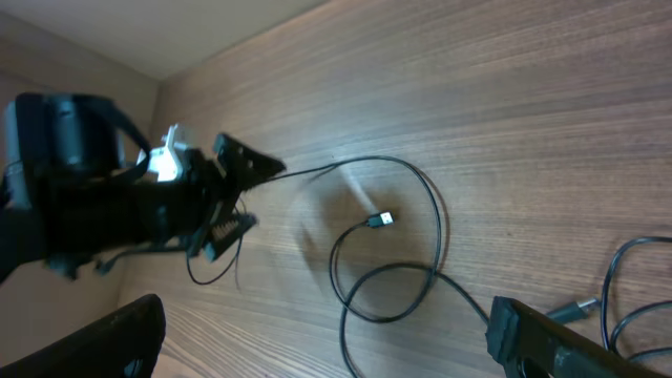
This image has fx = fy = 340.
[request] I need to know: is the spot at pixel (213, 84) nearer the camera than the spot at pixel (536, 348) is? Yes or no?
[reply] no
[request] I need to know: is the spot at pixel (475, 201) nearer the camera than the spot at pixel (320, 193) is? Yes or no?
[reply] yes
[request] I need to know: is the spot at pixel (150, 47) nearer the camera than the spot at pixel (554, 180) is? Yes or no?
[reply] no
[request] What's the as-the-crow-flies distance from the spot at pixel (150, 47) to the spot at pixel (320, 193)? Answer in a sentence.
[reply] The distance separating the spot at pixel (150, 47) and the spot at pixel (320, 193) is roughly 53.7 centimetres.
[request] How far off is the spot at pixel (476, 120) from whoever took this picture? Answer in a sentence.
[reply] Relative to the camera, the spot at pixel (476, 120) sits at a depth of 34.4 centimetres.
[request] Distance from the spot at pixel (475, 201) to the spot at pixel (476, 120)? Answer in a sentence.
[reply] distance from the spot at pixel (476, 120) to the spot at pixel (475, 201) is roughly 8.3 centimetres
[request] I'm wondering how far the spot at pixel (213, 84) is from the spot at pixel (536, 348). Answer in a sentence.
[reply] The spot at pixel (536, 348) and the spot at pixel (213, 84) sit about 71.7 centimetres from each other.
